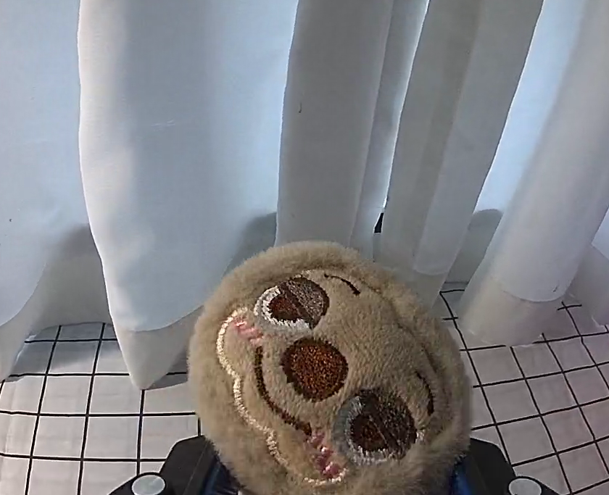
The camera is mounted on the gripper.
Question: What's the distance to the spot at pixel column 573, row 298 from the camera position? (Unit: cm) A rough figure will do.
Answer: It's 44 cm away.

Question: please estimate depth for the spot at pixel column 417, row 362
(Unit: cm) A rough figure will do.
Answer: 9 cm from the camera.

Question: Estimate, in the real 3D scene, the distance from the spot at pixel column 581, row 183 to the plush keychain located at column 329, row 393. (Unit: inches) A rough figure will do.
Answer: Looks like 11 in.

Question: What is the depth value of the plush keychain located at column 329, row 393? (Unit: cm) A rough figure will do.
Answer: It's about 9 cm away.

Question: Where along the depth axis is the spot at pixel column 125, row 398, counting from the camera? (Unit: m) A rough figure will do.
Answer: I'd say 0.33 m.

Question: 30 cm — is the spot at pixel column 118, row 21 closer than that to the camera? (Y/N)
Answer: Y.

